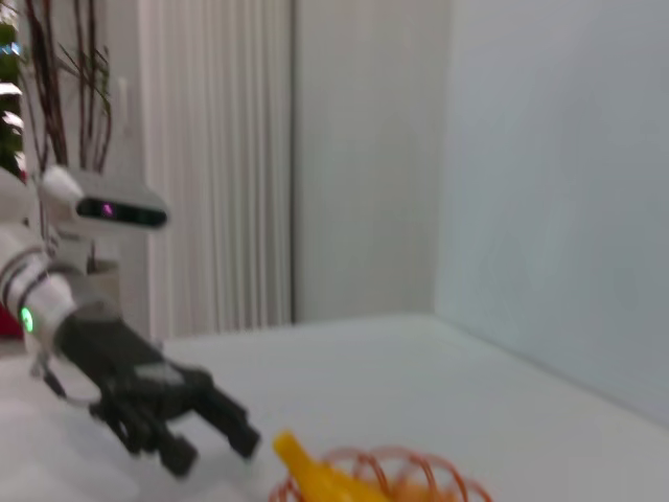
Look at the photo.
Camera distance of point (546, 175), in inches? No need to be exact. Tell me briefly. The camera sees point (546, 175) at a depth of 26 in.
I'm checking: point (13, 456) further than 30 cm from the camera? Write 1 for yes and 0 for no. 1
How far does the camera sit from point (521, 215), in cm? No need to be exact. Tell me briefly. Measured from the camera, point (521, 215) is 71 cm away.
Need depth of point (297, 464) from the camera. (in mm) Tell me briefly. Point (297, 464) sits 363 mm from the camera.
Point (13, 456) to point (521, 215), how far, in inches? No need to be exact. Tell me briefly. Point (13, 456) and point (521, 215) sit about 21 in from each other.
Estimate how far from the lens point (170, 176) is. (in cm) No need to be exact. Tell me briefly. Along the camera's viewing axis, point (170, 176) is 181 cm out.
